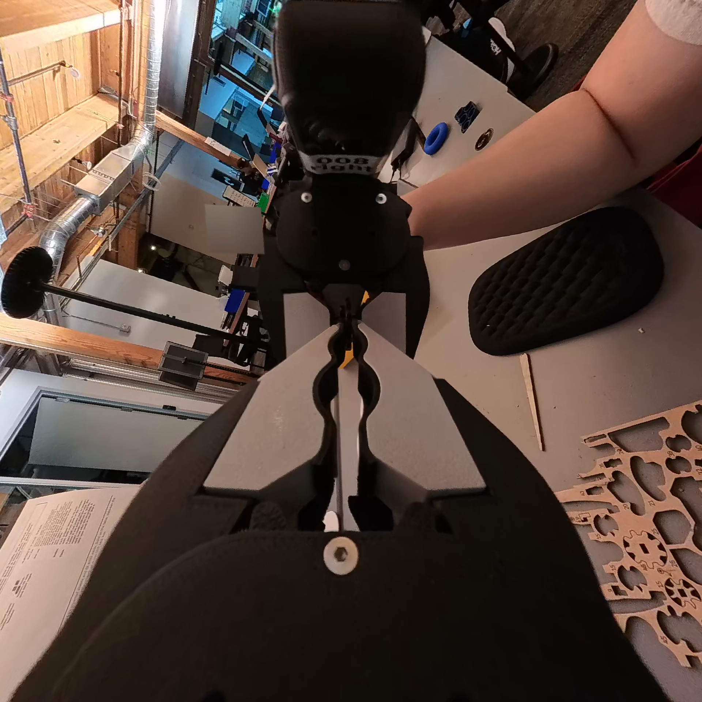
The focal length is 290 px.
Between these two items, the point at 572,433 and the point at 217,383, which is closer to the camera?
the point at 572,433

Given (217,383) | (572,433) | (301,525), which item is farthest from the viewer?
(217,383)

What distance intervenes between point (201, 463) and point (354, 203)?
0.144 meters

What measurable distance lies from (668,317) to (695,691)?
24.7 cm

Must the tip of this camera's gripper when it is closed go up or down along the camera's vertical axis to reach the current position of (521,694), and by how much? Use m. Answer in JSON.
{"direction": "down", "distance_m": 0.058}

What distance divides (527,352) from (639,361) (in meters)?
0.095

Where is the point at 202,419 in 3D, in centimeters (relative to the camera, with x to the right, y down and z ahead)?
(-205.5, 94.5, 408.2)

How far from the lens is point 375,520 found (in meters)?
0.415

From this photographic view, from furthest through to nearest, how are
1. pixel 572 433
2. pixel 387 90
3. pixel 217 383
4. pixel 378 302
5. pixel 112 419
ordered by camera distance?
pixel 112 419 > pixel 217 383 > pixel 572 433 > pixel 378 302 > pixel 387 90

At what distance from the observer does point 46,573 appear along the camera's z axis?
0.410 metres

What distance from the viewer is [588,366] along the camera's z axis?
277 millimetres

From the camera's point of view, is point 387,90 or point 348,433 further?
point 348,433

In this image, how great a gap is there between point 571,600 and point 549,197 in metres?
0.311

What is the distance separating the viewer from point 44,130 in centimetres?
368.0

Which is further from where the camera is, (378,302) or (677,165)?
(677,165)

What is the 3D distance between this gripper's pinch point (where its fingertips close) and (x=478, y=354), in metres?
0.291

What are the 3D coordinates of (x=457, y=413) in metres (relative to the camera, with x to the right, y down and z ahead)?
(0.030, 0.018, 0.083)

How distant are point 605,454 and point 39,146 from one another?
5709 mm

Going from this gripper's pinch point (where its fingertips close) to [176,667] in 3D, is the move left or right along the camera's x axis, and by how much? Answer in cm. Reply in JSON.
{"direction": "left", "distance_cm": 2.3}

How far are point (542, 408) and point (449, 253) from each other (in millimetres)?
299

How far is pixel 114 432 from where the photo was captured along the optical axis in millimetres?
3730

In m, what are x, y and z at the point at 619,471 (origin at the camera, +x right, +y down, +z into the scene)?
(0.216, 0.097, 0.237)

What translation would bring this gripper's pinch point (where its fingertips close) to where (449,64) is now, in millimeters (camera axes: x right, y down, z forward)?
(249, -708, 591)

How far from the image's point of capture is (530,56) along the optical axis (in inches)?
56.87

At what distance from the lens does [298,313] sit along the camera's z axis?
0.519ft

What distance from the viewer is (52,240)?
3332 mm

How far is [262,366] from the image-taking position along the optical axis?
335.1 cm
